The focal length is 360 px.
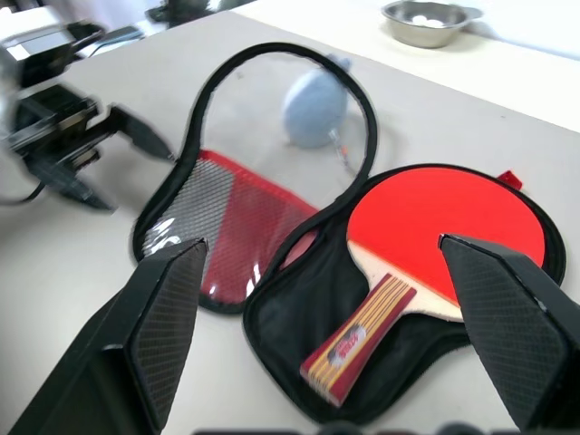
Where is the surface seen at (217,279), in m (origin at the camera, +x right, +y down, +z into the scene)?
(-0.055, 0.051, 0.291)

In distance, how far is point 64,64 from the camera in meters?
0.29

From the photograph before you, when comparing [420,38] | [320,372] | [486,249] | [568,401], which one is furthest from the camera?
[420,38]

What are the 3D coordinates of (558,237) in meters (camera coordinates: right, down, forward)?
(0.236, 0.018, 0.304)

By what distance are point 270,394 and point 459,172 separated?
0.881ft

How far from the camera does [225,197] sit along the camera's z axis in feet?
1.03

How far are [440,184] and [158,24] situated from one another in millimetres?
738

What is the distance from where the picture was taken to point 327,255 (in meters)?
0.30

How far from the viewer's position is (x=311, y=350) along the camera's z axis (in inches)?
9.52

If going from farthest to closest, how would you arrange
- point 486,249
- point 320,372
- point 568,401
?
point 320,372 > point 486,249 > point 568,401

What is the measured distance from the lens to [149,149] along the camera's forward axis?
345 millimetres

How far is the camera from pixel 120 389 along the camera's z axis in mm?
61

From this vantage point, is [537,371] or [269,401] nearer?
[537,371]

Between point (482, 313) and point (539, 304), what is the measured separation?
0.066 feet

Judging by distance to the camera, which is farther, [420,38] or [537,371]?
[420,38]

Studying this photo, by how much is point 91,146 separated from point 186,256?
0.943ft

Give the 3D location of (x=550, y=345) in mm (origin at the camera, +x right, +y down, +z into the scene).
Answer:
(46, 23, 62)

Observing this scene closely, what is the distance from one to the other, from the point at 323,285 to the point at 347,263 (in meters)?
0.03

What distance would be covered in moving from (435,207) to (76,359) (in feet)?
1.03

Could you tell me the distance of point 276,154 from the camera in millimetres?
408

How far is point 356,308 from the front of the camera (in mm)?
260

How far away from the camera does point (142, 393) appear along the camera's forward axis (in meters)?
0.06

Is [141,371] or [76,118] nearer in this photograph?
[141,371]
